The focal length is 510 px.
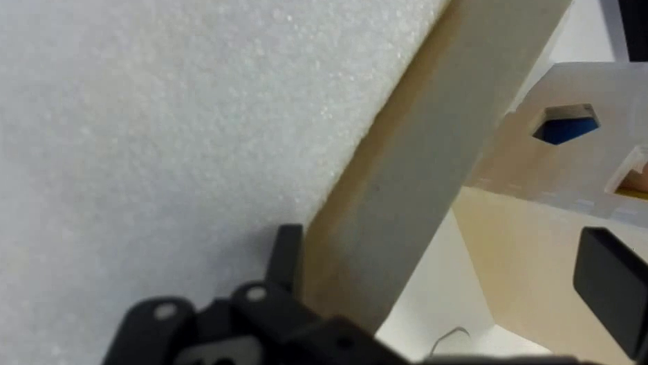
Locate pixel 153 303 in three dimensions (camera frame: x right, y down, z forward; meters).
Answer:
(-0.036, 0.026, 0.109)

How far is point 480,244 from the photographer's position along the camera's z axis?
32.0 centimetres

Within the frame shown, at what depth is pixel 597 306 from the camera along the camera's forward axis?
0.143m

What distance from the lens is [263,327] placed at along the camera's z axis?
10.4cm

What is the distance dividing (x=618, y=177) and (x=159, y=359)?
0.793 feet

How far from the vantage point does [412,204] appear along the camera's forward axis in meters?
0.176

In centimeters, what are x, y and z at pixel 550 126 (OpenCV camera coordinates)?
(14.4, -3.6, 31.8)

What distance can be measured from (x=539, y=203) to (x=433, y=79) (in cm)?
10.9

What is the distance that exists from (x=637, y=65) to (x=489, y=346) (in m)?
0.222

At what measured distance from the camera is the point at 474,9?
19.8cm

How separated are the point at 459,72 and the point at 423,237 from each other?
0.065 m

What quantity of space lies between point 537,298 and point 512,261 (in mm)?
30

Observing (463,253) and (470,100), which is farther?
(463,253)

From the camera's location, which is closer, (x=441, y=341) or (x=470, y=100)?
(x=470, y=100)

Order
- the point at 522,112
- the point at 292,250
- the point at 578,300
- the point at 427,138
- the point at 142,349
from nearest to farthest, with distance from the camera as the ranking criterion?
1. the point at 142,349
2. the point at 292,250
3. the point at 427,138
4. the point at 578,300
5. the point at 522,112

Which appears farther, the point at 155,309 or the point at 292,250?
the point at 292,250

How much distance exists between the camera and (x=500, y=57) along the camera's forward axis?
18.7 centimetres

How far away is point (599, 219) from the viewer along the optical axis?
0.235 meters

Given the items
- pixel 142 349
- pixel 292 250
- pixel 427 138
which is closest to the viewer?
pixel 142 349

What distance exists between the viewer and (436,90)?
0.190 m

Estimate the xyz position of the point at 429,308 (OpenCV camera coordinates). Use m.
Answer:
(0.068, 0.082, 0.327)

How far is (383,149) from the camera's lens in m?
0.186
